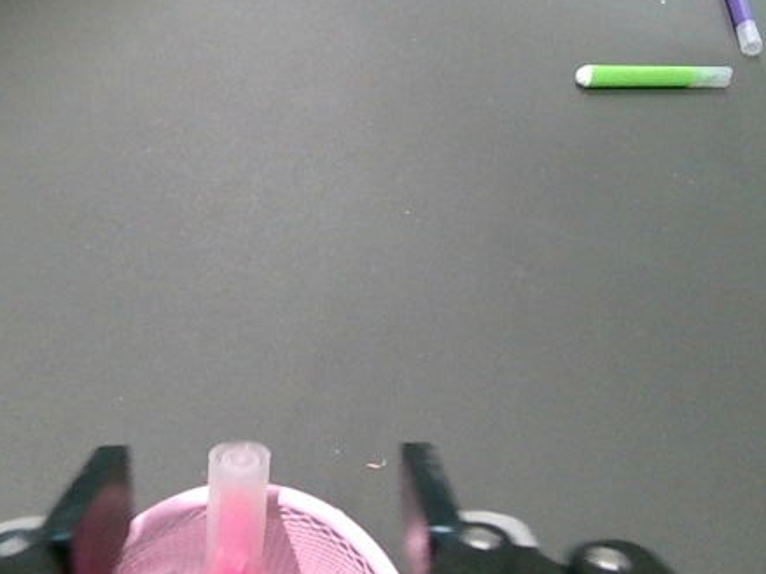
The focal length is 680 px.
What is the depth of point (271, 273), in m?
0.35
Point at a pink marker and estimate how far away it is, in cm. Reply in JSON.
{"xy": [231, 566], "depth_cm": 17.5}
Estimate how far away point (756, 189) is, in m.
0.45
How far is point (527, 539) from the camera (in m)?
0.28
